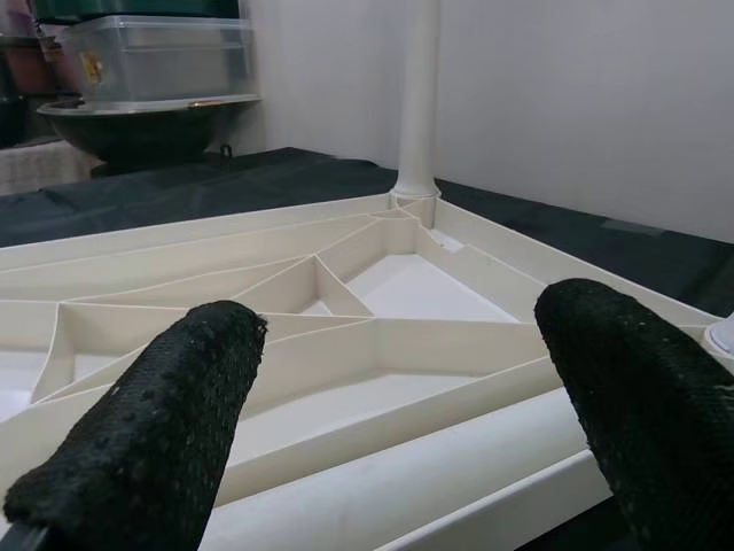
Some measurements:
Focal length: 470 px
How much farther from the camera is the spot at (177, 72) than the spot at (583, 91)?

The gap is 305 millimeters.

Measure the spot at (676, 175) to the spot at (583, 91), straight line.

Straight line: 139 millimeters.

Compare the depth of the spot at (539, 309) and the spot at (161, 301). Which is farther?

The spot at (161, 301) is further away.

Is the spot at (537, 246) in excess of 200 millimeters from the lens? (yes/no)

yes

Which has the larger distance to the camera, the spot at (258, 246) or the spot at (676, 175)?

The spot at (676, 175).

